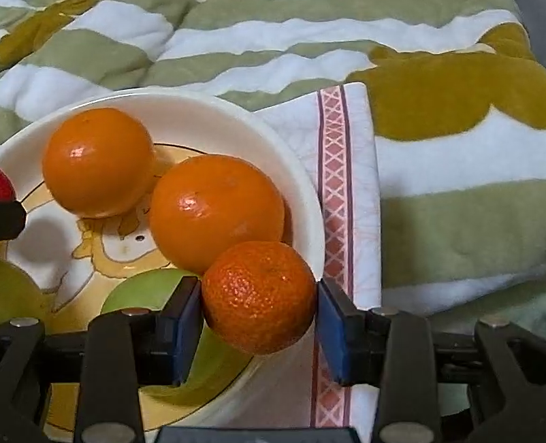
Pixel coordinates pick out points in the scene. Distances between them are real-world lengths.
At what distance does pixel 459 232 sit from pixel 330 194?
0.561 feet

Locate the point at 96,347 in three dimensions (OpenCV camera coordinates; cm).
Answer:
(-3.2, 2.3, 8.7)

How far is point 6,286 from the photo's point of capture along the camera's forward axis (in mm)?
195

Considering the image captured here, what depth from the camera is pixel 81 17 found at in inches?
24.26

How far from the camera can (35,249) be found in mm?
255

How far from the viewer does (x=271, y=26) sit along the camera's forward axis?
2.107 ft

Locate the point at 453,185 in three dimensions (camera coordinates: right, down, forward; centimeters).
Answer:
(14.3, -2.7, 38.4)

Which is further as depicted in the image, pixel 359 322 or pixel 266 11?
pixel 266 11

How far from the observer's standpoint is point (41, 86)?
55.4cm

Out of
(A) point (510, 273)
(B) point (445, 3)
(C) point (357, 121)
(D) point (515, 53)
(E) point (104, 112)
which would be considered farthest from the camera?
(B) point (445, 3)

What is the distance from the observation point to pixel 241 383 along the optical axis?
0.584ft

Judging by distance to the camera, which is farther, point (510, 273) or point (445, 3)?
point (445, 3)

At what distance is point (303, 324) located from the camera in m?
0.135

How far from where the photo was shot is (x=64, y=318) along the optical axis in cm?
23.2

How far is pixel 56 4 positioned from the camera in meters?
0.730

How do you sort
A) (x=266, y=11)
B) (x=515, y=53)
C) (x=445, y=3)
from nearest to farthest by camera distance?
(x=515, y=53), (x=445, y=3), (x=266, y=11)

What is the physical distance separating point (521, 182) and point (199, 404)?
0.297m

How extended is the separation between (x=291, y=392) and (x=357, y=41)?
48.1cm

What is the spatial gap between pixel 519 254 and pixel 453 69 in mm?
174

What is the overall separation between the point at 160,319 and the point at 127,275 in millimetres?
140

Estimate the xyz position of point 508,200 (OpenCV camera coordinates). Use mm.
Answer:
(184, -13, 367)

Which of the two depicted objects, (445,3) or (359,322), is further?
(445,3)

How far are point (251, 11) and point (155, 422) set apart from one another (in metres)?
0.606
